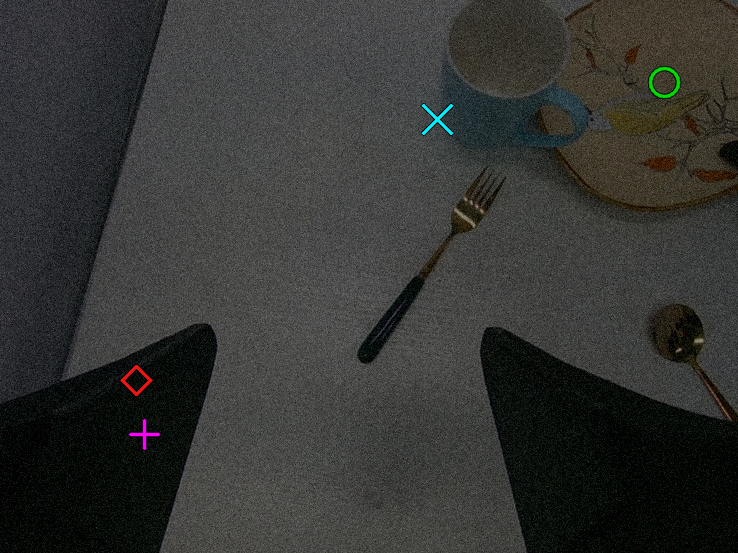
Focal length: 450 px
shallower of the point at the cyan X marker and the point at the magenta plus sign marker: The point at the magenta plus sign marker
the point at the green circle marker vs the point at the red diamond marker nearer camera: The point at the red diamond marker
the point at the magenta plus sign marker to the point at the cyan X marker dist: 0.365 m
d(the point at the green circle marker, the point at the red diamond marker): 0.457 m
